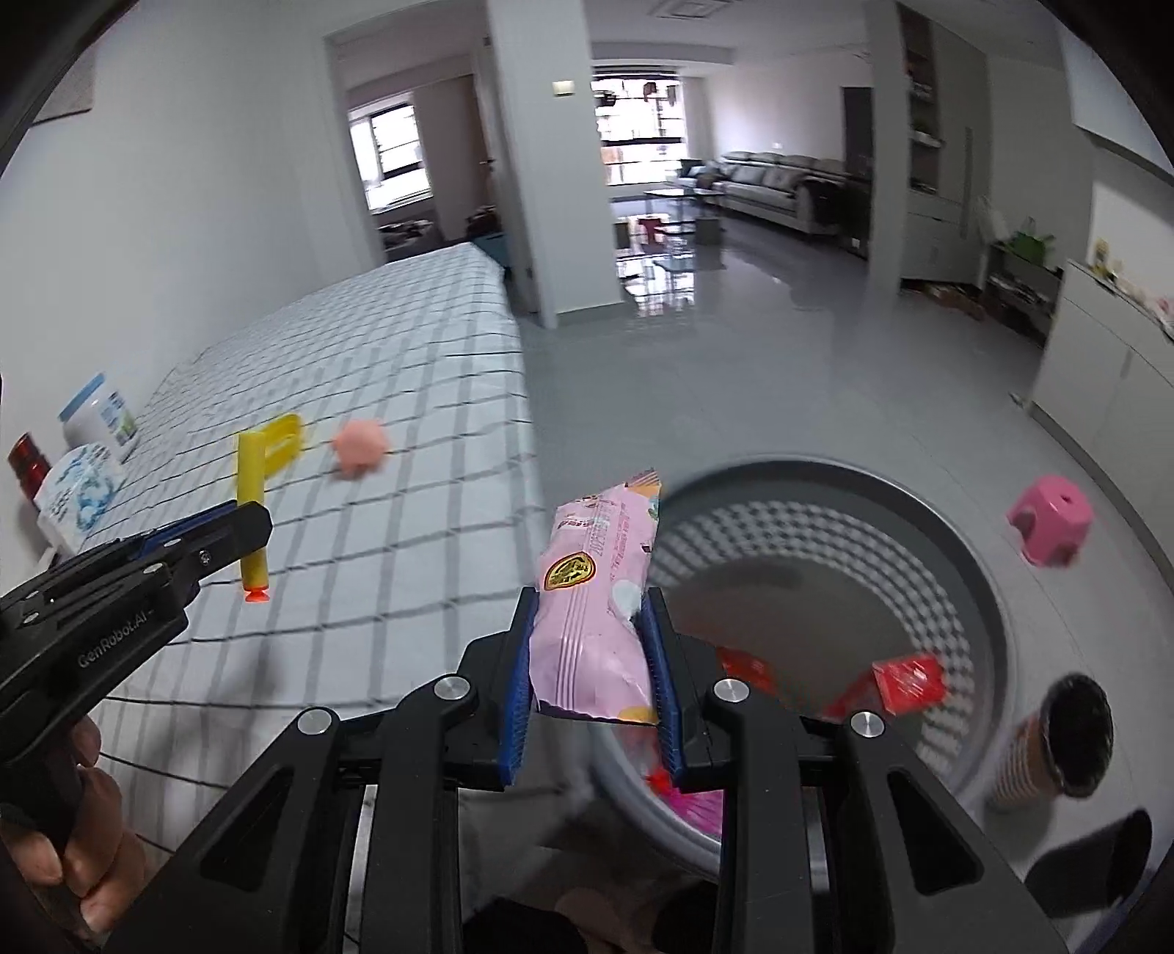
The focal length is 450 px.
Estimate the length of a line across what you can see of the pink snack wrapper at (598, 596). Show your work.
True span ≈ 2.6 cm
Endpoints: (539, 595), (641, 597)
Span in pixels = √((641 - 539)² + (597 - 595)²) = 102 px
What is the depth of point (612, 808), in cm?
15.2
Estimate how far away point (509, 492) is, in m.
0.255
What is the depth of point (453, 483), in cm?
26.9
